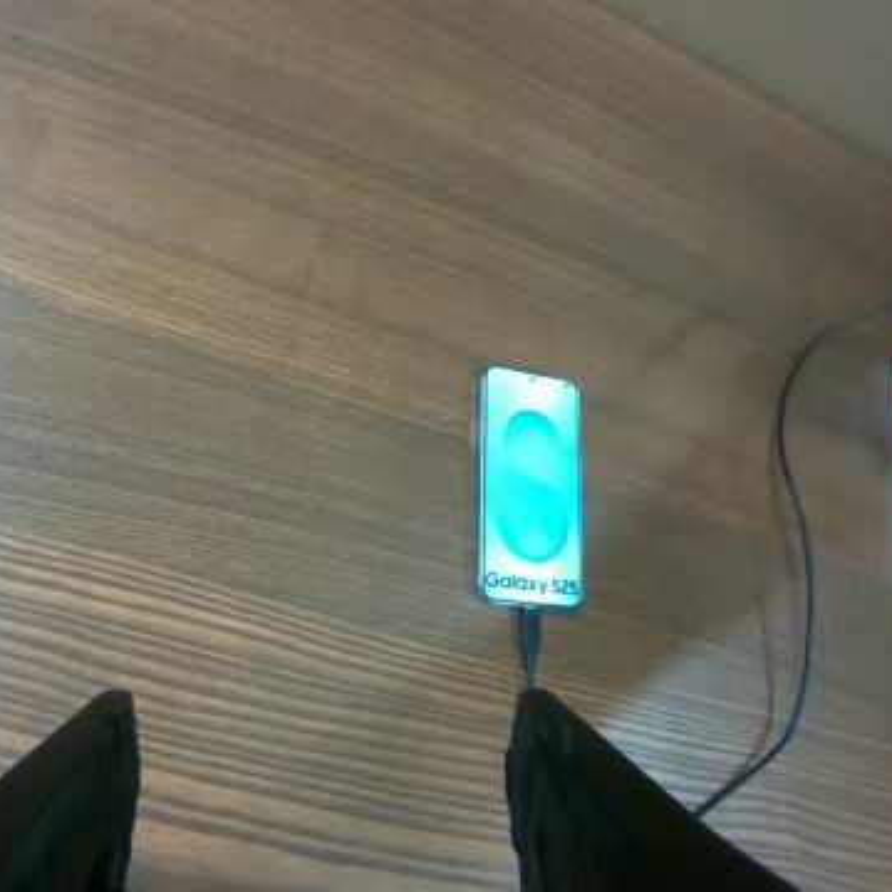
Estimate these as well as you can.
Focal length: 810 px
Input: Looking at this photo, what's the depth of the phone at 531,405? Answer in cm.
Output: Maybe 50.1 centimeters.
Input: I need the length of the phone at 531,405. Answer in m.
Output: Maybe 0.144 meters.
